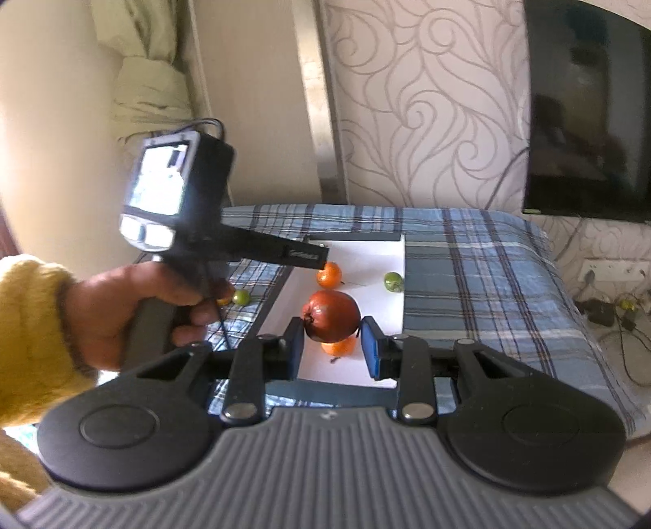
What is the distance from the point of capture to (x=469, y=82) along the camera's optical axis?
565 mm

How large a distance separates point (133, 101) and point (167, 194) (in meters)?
0.66

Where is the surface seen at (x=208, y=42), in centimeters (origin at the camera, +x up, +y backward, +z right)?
(54.3, -60.7, -31.9)

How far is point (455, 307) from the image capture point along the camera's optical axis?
0.38 metres

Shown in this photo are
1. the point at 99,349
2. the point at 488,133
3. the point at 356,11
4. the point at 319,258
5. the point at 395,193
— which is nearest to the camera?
the point at 99,349

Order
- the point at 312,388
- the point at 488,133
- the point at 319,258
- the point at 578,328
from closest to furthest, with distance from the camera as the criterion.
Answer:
the point at 319,258 < the point at 312,388 < the point at 578,328 < the point at 488,133

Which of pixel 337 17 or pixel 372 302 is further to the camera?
pixel 337 17

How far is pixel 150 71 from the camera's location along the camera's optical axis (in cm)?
56.5

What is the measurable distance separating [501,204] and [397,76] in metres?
0.42

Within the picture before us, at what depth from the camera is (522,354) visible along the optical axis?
28.7 cm

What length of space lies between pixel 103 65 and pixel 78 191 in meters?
0.35

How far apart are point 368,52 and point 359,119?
0.558 ft

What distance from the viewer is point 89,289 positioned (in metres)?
0.15

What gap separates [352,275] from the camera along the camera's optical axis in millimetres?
472

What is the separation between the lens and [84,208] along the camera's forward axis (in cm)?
57.4

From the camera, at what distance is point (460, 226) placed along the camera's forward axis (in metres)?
0.56

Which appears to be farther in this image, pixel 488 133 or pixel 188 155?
pixel 488 133

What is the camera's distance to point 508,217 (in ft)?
1.85

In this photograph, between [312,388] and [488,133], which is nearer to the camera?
[312,388]

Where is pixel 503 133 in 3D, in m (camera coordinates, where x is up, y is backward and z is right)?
(0.281, -0.602, 0.416)

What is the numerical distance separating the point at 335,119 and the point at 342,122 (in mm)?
31

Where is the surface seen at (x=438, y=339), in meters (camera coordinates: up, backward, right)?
(-0.108, -0.341, 0.132)

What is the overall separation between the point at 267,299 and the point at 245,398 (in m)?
0.33
